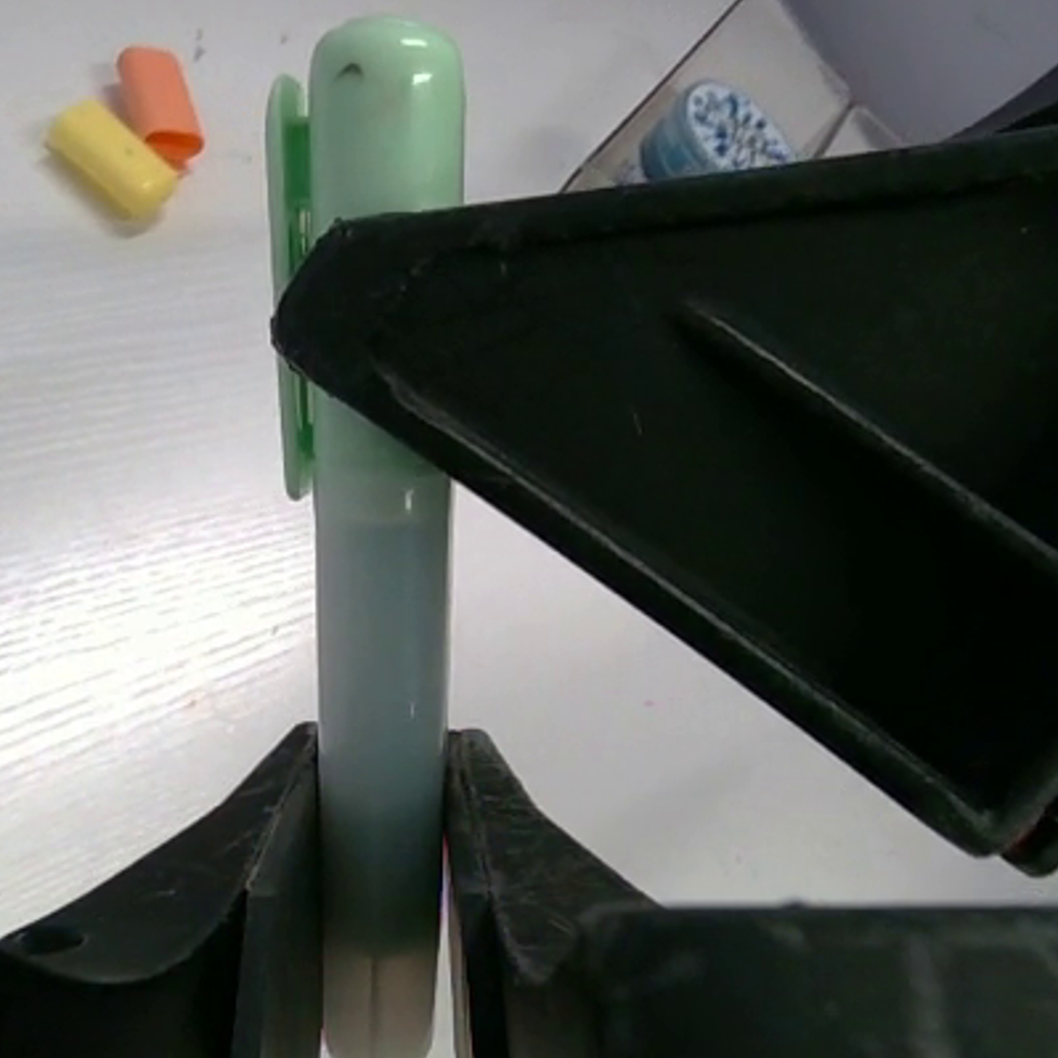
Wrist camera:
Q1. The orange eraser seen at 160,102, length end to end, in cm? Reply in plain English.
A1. Based on the photo, the length of the orange eraser seen at 160,102 is estimated at 4.6 cm.

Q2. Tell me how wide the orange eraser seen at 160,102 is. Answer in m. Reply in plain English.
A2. The true width of the orange eraser seen at 160,102 is 0.025 m.

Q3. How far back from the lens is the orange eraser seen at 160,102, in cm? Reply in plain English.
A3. The distance from the camera to the orange eraser seen at 160,102 is 36.3 cm.

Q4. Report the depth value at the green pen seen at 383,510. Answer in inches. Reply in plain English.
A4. The green pen seen at 383,510 has a depth from the camera of 3.9 in.

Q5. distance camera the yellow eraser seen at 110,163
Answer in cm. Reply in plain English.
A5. In this image, the depth of the yellow eraser seen at 110,163 is roughly 34.6 cm.

